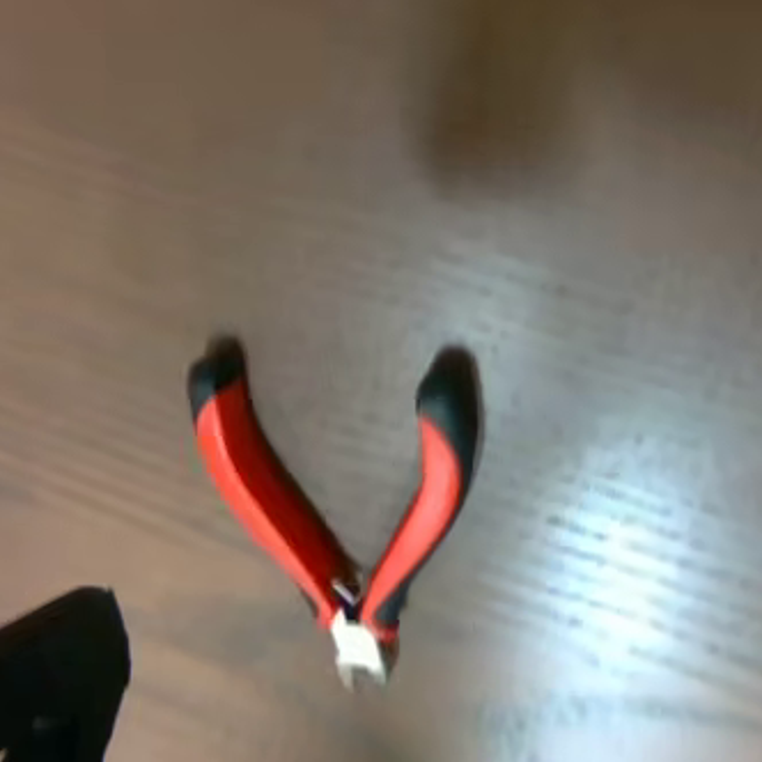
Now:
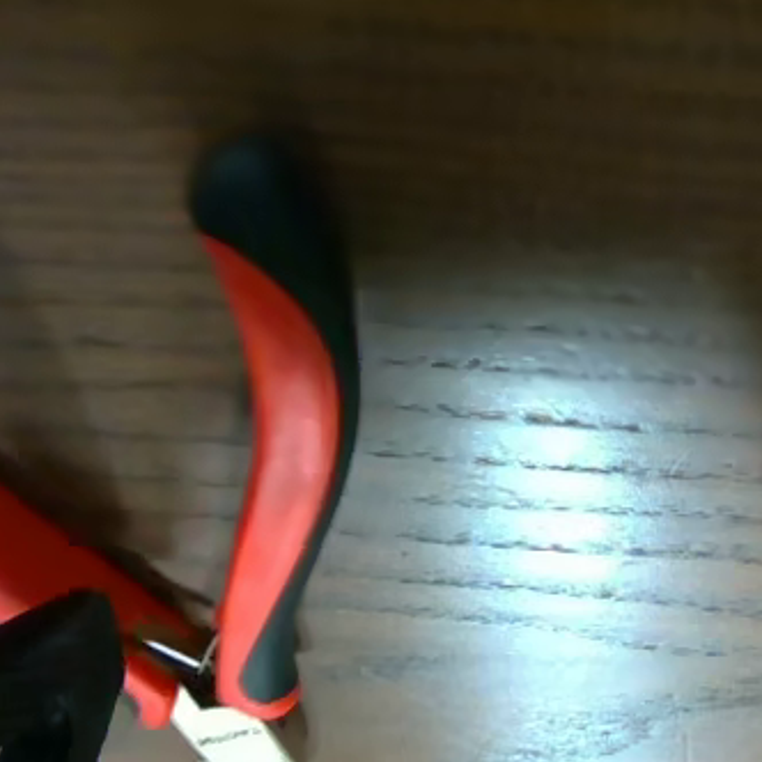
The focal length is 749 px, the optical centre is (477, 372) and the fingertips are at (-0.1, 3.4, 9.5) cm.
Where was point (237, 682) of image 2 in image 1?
[370, 616]
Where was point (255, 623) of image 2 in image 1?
[386, 589]
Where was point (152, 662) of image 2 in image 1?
[333, 593]
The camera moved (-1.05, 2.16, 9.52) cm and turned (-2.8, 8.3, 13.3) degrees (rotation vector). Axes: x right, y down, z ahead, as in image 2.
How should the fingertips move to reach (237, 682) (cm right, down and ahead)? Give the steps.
In image 1: (370, 616)
Lens distortion: small
Without the rotation = (370, 616) rotated by (2.8, -8.3, -13.3) degrees = (316, 613)
Disparity in x = 316 − 237 = 79 px
Pixels from centre = 316 − 477 = -161 px
Depth = (focal length × move right − pixels from centre × move ahead) / disparity = (749 × (-1.05) − (-161) × 9.52) / 79 = (-786.45 − (-1532.72)) / 79 = 746.27 / 79 = 9.4 cm
Right of the camera = (x − centre x) × depth / focal length = (237 − 477) × 9.4 / 749 = -3.0 cm
Down from the camera = (y − centre y) × depth / focal length = (682 − 372) × 9.4 / 749 = 3.9 cm
From the fingertips = (right, down, depth) − fingertips = (-3.0, 3.9, 9.4) − (-0.1, 3.4, 9.5) = (-2.9, 0.5, -0.1) cm
Would closing now pinch that exact spot? maybe
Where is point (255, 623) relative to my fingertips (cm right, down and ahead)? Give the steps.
In image 1: (386, 589)
Lens distortion: small
Without the rotation = (386, 589) rotated by (2.8, -8.3, -13.3) degrees = (326, 582)
Disparity in x = 326 − 255 = 71 px
Pixels from centre = 326 − 477 = -151 px
Depth = (focal length × move right − pixels from centre × move ahead) / disparity = (749 × (-1.05) − (-151) × 9.52) / 71 = (-786.45 − (-1437.52)) / 71 = 651.07 / 71 = 9.2 cm
Right of the camera = (x − centre x) × depth / focal length = (255 − 477) × 9.2 / 749 = -2.7 cm
Down from the camera = (y − centre y) × depth / focal length = (623 − 372) × 9.2 / 749 = 3.1 cm
From the fingertips = (right, down, depth) − fingertips = (-2.7, 3.1, 9.2) − (-0.1, 3.4, 9.5) = (-2.6, -0.3, -0.3) cm
Would closing now pinch that exact spot? maybe
